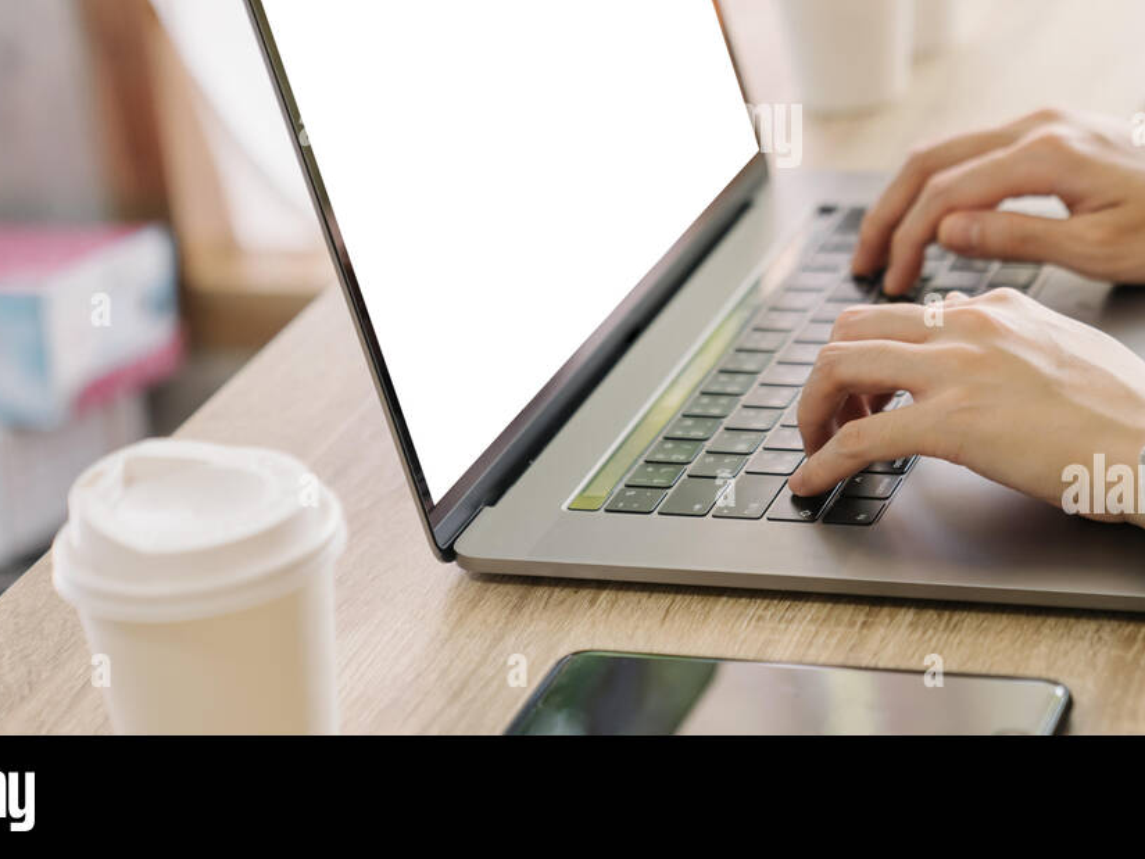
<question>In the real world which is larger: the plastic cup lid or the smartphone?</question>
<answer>smartphone</answer>
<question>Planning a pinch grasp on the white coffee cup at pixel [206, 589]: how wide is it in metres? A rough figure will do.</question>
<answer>0.09</answer>
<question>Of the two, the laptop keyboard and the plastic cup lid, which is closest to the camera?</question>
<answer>plastic cup lid</answer>
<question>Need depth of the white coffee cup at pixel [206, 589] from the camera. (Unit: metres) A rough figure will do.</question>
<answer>0.83</answer>
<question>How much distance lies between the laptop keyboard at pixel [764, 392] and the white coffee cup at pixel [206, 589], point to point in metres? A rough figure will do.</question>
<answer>0.32</answer>
